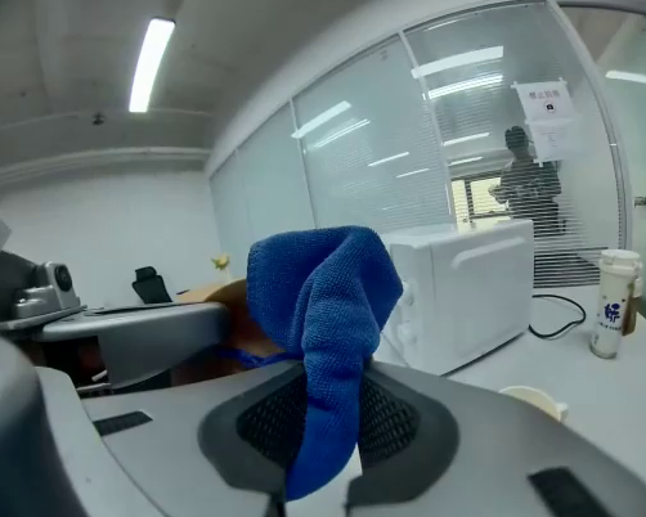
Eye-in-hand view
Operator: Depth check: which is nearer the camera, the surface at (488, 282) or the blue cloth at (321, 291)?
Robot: Looking at the surface at (488, 282) and the blue cloth at (321, 291), what sits nearer the lens is the blue cloth at (321, 291).
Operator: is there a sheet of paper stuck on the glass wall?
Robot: Yes, on the right
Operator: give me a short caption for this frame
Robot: Gripper holding a blue cloth in an office
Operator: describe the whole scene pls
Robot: A grey gripper holds a bunched blue cloth up in front of the camera in an office-like room. Behind it on the right is a white counter with a white boxy appliance, a black cable, a white bottle with blue markings and part of a white cup. Glass panels with blinds run along the back, with a person's figure visible in the glass, and a black chair is off to the left.
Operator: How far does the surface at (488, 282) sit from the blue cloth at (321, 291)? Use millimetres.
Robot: From the blue cloth at (321, 291) to the surface at (488, 282) it is 320 millimetres.
